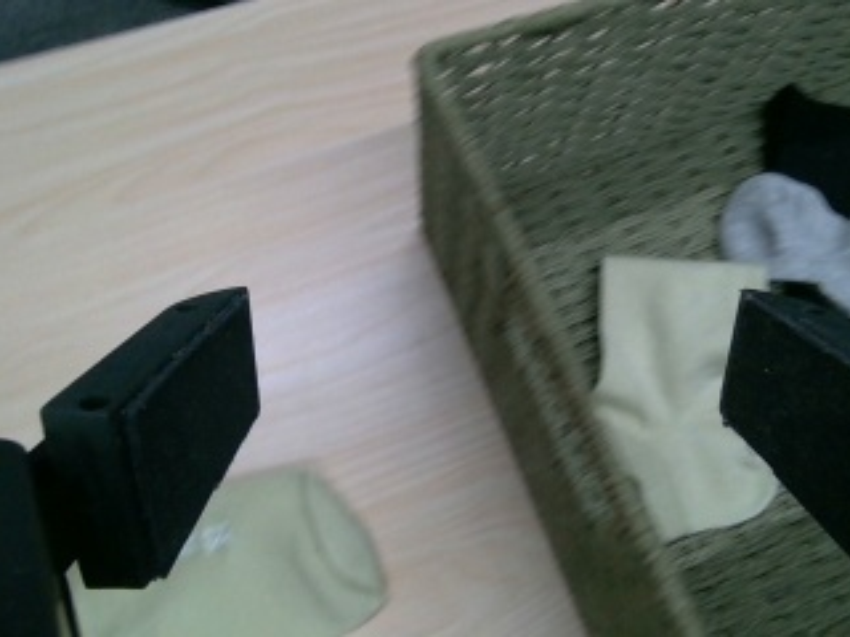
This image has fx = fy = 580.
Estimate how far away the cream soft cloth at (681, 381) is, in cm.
27.5
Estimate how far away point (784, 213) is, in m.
0.293
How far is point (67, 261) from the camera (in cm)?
29.6
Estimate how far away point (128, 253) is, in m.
0.299
